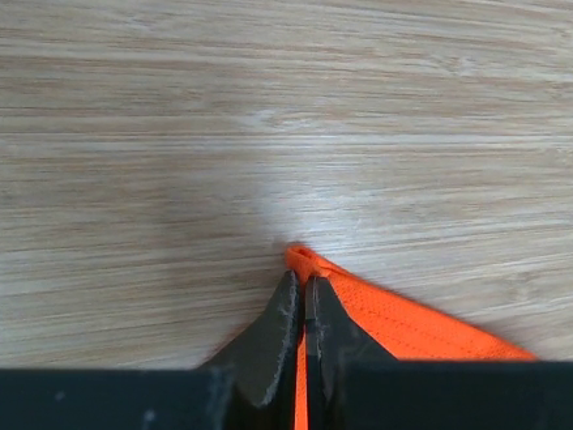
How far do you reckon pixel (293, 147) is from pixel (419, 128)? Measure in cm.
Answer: It's about 4 centimeters.
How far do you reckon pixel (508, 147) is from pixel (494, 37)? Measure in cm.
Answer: It's about 4 centimeters.
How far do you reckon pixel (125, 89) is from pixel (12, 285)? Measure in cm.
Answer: It's about 6 centimeters.
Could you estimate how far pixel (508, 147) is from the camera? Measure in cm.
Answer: About 17 centimeters.
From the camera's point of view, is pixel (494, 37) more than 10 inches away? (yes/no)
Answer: no
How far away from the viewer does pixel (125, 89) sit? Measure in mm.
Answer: I'd say 127 millimeters.
